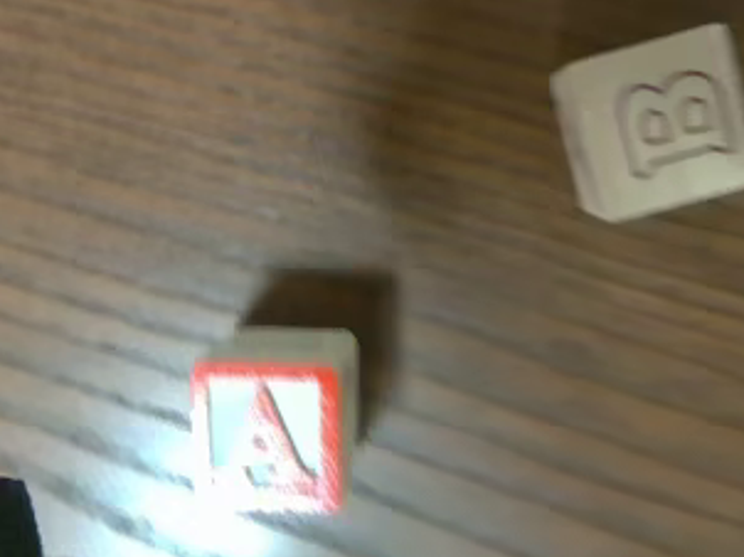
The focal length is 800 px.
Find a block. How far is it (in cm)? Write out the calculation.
Location: (651, 102)
Edge pixels: (636, 46), (676, 206)
Apparent size = √((676 − 636)² + (206 − 46)²) = 165 px
True size ≈ 3.0 cm
Depth = focal length × true size ÷ apparent size = 800 × 3.0 ÷ 165 = 14.5 cm
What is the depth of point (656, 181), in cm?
14.8
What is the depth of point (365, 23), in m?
0.178
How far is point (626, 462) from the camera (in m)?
0.185
